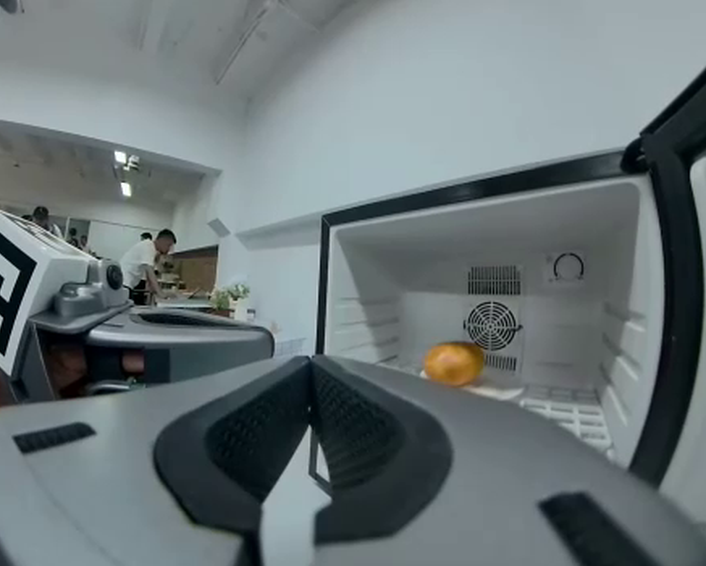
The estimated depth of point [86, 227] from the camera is 8 ft.
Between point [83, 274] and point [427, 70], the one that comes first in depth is point [83, 274].
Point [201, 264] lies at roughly 9 ft from the camera.
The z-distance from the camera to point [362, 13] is 3 ft.
